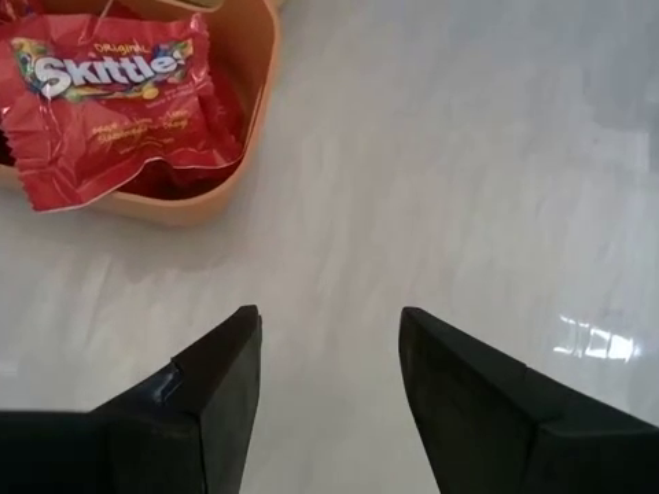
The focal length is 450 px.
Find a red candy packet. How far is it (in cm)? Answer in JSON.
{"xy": [99, 81], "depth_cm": 15.3}
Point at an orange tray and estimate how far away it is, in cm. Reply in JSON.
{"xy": [254, 25], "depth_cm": 18.9}
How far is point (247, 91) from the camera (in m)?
0.212
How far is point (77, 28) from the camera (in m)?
0.158
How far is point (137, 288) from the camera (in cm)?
20.6
